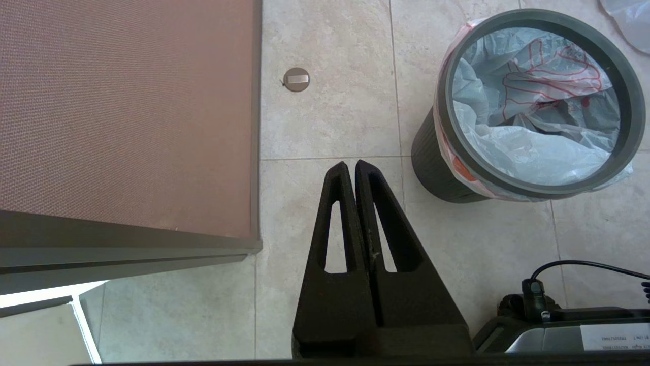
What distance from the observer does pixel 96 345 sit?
636 millimetres

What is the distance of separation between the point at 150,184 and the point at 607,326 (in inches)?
20.88

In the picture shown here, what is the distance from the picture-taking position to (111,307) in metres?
0.649

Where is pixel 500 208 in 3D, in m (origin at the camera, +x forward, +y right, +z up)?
(0.668, 0.363, -0.041)

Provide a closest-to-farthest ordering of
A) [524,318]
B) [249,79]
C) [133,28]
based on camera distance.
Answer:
1. [133,28]
2. [524,318]
3. [249,79]

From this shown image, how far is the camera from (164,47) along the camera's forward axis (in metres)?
0.315

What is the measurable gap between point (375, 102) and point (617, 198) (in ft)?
1.751

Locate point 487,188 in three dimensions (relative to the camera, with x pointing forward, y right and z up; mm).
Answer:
(413, 208, 0)

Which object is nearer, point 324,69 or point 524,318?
point 524,318

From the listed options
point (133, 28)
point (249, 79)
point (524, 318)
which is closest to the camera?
point (133, 28)

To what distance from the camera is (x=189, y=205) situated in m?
0.369

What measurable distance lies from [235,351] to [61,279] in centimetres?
48.9

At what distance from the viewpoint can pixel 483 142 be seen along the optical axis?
413 mm

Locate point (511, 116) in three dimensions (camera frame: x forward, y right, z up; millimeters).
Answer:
(539, 312, 120)

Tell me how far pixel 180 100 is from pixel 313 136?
0.378m

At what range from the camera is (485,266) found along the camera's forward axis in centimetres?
64.7

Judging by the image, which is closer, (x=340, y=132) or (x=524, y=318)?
(x=524, y=318)

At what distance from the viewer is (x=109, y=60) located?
235 mm

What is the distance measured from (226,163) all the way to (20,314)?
0.419 m

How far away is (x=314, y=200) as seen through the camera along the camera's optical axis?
0.684 m

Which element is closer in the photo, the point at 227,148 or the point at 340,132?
the point at 227,148

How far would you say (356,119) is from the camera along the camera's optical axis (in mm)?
708

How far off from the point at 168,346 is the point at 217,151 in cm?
42.1
